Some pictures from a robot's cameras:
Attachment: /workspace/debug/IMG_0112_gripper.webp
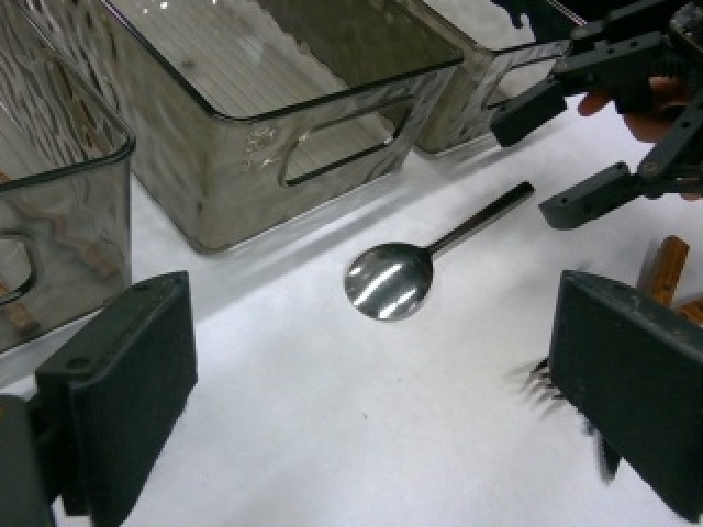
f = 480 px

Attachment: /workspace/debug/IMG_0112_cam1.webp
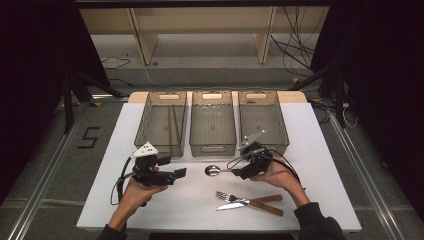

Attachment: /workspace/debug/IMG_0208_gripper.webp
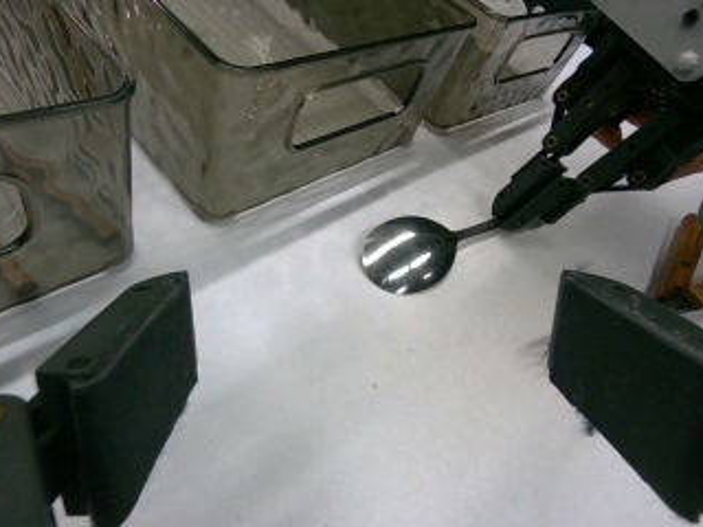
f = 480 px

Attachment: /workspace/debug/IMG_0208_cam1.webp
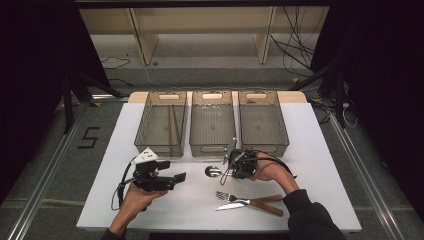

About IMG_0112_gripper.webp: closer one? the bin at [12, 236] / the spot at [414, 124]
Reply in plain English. The bin at [12, 236] is nearer the lens.
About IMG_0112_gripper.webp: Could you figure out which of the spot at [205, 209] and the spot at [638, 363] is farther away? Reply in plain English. The spot at [205, 209] is the farther one.
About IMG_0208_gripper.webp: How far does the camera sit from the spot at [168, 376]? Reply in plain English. I'd estimate 8.3 centimeters.
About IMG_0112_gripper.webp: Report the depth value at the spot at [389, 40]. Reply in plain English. The spot at [389, 40] sits about 28.5 centimeters away.
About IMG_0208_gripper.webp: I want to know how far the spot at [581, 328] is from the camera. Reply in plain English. The camera is 8.9 centimeters from the spot at [581, 328].
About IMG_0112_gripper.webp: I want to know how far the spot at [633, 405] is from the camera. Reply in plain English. About 7.8 centimeters from the camera.
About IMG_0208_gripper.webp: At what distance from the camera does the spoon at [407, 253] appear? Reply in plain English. Approximately 23.4 centimeters.
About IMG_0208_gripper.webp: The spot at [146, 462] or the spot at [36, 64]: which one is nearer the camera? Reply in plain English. The spot at [146, 462] is in front.
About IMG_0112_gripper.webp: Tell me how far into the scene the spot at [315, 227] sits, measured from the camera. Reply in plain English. Maybe 24.7 centimeters.
